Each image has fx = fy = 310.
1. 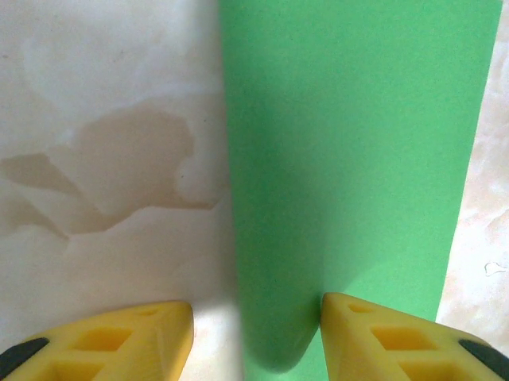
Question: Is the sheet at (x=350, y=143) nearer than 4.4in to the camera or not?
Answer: yes

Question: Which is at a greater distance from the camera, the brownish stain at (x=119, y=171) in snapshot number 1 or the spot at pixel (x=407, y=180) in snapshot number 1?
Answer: the spot at pixel (x=407, y=180) in snapshot number 1

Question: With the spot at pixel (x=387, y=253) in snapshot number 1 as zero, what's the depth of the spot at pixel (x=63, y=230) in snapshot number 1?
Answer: -1.5in

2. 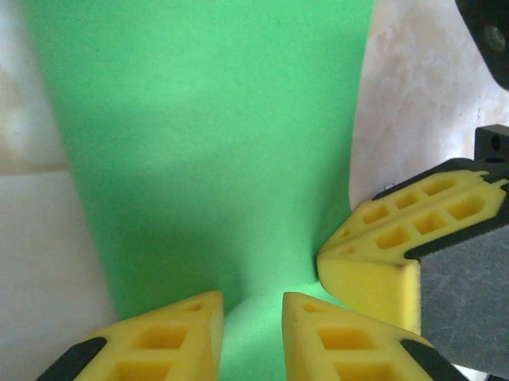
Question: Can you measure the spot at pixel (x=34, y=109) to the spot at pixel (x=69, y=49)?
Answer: 0.6in

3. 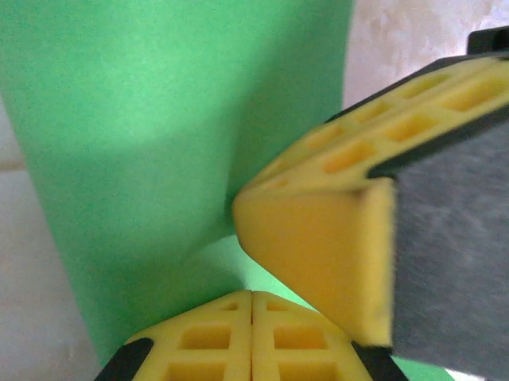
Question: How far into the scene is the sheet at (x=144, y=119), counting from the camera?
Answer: 2.5in

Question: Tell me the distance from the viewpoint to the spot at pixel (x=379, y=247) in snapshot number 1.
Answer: 4.1in

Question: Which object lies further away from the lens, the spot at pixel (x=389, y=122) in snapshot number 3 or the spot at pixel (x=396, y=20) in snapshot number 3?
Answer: the spot at pixel (x=396, y=20) in snapshot number 3

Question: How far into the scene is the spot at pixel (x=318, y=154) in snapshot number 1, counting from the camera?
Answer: 3.3in

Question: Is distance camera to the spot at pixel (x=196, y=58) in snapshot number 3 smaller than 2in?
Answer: no

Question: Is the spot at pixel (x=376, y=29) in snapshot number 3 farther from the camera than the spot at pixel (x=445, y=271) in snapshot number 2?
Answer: yes

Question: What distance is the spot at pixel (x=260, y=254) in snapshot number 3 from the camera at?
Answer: 2.8in

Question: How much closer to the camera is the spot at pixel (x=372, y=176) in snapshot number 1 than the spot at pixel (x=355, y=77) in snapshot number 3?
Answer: 1.2in

